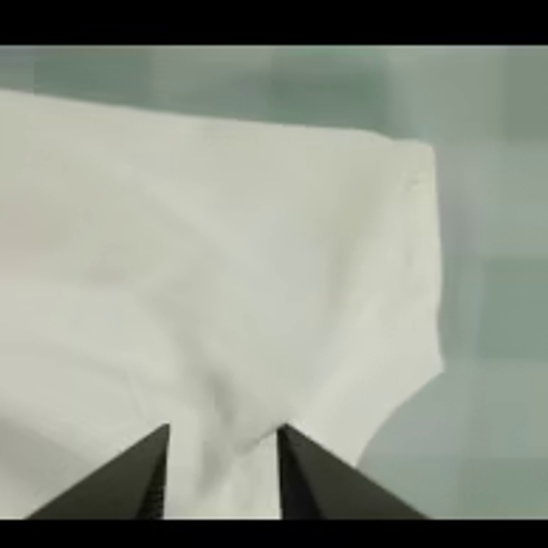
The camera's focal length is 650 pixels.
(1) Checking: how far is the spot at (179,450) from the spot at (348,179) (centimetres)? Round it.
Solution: Around 12 centimetres, point to point.
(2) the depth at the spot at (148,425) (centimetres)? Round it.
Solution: About 25 centimetres.
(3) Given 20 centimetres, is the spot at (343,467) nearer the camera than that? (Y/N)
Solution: Y
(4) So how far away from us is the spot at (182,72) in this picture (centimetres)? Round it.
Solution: 23 centimetres, roughly.
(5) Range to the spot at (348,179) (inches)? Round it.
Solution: It's about 9 inches away.
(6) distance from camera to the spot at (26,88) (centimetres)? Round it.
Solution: Its depth is about 22 centimetres.
